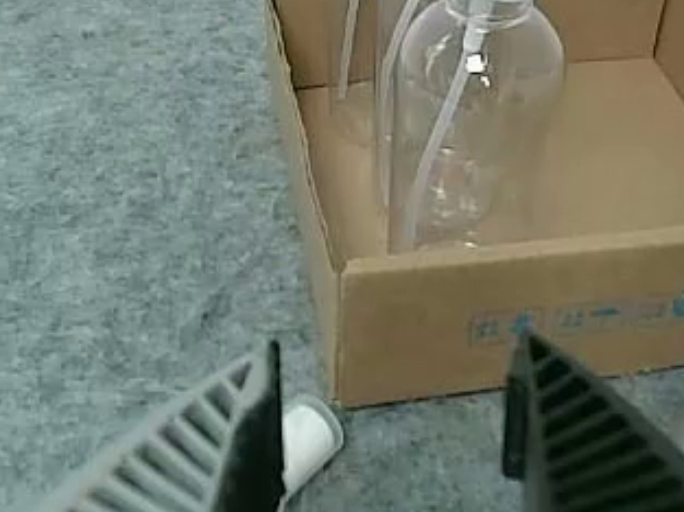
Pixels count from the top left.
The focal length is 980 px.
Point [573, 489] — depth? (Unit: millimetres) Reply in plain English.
Along the camera's viewing axis, point [573, 489] is 92 mm out.

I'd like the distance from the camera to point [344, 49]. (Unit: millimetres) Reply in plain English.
The depth of point [344, 49] is 363 mm.

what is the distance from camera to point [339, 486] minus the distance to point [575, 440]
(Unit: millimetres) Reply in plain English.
The front-to-back separation from point [575, 440] back to point [339, 486] is 157 mm.

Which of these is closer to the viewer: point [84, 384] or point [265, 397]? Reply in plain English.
Looking at point [84, 384] and point [265, 397], the camera sits closer to point [265, 397].

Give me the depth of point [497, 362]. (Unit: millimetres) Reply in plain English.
The range from the camera to point [497, 362] is 265 mm.

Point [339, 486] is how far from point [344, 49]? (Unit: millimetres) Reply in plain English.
Taking depth into account, point [344, 49] and point [339, 486] are 173 mm apart.

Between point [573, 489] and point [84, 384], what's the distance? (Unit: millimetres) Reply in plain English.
The actual distance between point [573, 489] and point [84, 384] is close to 213 mm.

